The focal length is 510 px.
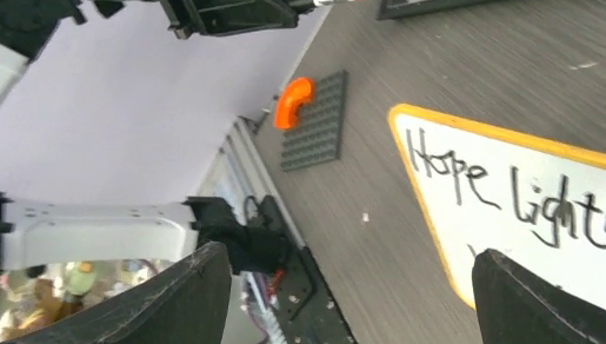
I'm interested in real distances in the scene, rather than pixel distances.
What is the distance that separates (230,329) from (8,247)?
0.364m

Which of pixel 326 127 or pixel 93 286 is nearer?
pixel 326 127

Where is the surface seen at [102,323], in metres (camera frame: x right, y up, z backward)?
(-0.035, -0.026, -0.092)

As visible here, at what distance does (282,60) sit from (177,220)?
0.382 meters

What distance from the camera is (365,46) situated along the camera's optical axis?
696mm

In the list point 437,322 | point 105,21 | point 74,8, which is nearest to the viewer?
point 74,8

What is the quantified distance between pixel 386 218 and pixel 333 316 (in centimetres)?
14.1

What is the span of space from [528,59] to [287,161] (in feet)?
1.298

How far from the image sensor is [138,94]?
0.863 m

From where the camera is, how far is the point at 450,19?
0.576 metres

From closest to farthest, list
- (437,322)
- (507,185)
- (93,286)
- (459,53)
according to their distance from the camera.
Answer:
1. (507,185)
2. (437,322)
3. (459,53)
4. (93,286)

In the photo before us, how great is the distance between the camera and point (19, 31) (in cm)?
44.7

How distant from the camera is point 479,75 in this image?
0.522 m

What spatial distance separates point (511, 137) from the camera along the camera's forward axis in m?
0.262

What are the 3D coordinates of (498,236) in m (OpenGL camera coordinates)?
(0.133, -0.043, -0.332)

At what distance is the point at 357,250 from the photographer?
2.016ft

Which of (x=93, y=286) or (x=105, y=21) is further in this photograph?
(x=93, y=286)

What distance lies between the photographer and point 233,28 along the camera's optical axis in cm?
42.8

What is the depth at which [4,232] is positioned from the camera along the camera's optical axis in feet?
1.753

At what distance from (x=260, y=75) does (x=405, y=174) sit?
423 millimetres

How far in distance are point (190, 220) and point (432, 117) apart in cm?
39.7

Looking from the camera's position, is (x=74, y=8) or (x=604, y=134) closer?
(x=604, y=134)

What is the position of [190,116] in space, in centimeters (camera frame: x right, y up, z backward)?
(-19.2, 9.6, -91.7)
